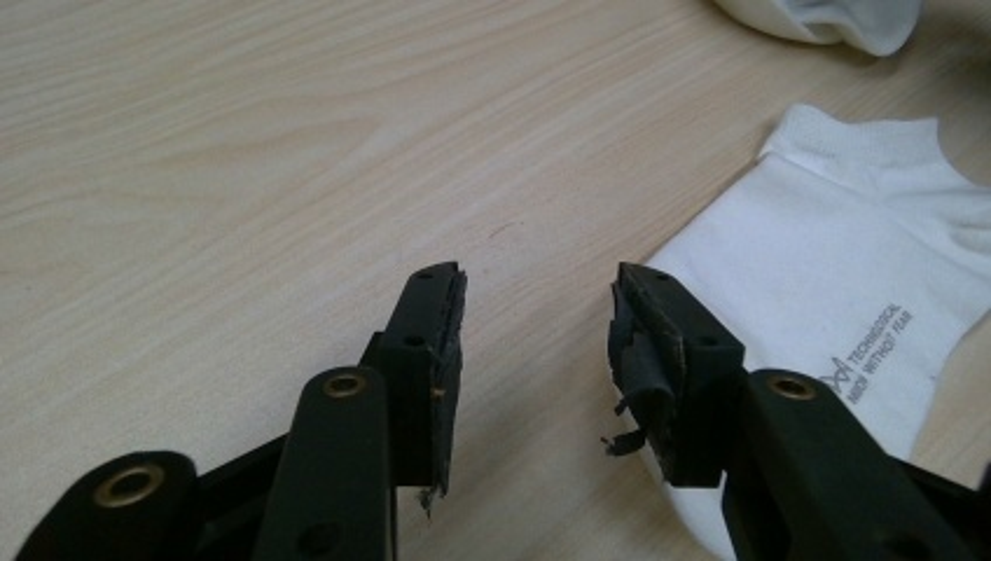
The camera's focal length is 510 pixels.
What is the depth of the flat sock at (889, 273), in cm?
15.8
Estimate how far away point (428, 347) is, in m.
0.075
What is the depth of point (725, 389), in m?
0.074
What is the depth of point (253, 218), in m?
0.150
